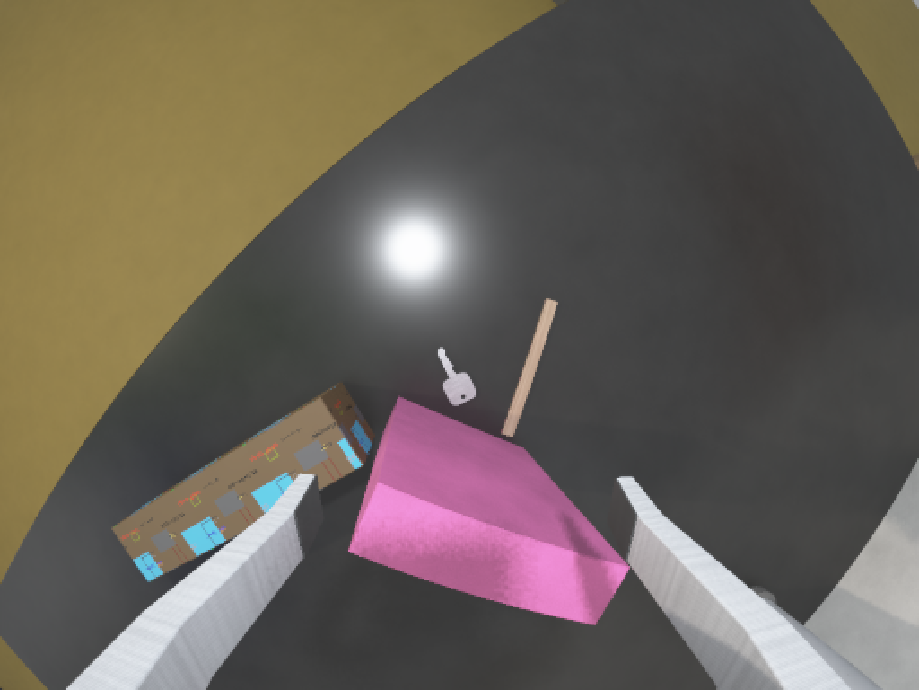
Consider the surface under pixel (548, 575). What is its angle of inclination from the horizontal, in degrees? 0
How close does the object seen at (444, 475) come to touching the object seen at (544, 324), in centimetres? 0.5
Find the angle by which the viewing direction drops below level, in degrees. 84
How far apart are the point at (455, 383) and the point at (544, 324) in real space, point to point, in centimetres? 9.0
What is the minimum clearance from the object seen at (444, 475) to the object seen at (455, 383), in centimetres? 1.2
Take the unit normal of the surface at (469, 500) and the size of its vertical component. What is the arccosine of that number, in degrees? 90
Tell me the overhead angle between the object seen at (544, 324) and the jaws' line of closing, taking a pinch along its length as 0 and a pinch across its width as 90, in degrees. 72
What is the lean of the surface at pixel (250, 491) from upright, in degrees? 90
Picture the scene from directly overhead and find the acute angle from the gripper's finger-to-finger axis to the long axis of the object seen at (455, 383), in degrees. 64
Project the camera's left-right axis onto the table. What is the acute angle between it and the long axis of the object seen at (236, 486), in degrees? 31
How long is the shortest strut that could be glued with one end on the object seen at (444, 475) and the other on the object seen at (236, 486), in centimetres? 0.8
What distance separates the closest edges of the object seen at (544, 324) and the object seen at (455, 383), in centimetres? 3.2
